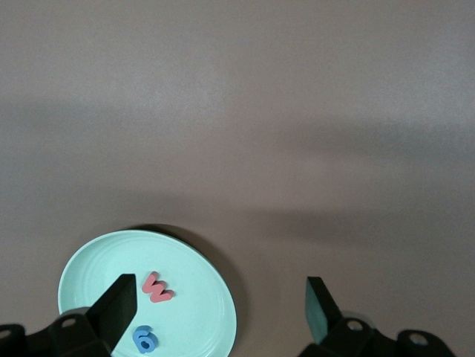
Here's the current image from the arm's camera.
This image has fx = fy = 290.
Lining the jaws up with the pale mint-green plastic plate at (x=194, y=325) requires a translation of 1.7 inches to the left and 4.7 inches down.
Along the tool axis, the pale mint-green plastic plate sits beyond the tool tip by 6.2 inches.
